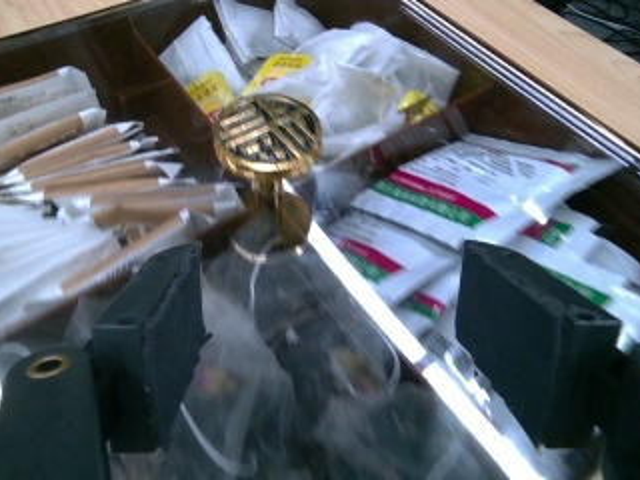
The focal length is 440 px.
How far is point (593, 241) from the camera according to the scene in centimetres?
17.0

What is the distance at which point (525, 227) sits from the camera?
0.537 ft

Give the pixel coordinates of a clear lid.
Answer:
[341, 301]

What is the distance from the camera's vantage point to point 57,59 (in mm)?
190

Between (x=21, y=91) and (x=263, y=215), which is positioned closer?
(x=263, y=215)

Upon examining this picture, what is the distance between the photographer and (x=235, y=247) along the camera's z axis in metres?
0.14

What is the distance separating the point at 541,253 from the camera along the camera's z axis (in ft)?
0.54

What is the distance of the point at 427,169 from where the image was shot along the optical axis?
189 mm

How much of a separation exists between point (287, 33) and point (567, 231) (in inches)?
6.44

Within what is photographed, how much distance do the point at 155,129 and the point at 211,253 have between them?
0.403 ft

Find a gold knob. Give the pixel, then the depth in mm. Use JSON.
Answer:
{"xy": [269, 137], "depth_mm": 129}

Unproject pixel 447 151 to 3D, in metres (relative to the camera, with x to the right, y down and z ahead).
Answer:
(0.058, -0.041, 0.203)

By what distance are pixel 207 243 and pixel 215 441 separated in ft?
0.21

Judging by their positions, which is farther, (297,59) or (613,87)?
(613,87)

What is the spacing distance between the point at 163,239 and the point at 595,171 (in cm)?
16.4

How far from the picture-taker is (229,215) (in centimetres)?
15.0

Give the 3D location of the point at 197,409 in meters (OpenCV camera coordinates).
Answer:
(-0.032, 0.044, 0.110)

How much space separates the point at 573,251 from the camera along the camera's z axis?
16.6cm

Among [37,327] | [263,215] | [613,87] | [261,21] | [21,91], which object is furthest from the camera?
[613,87]
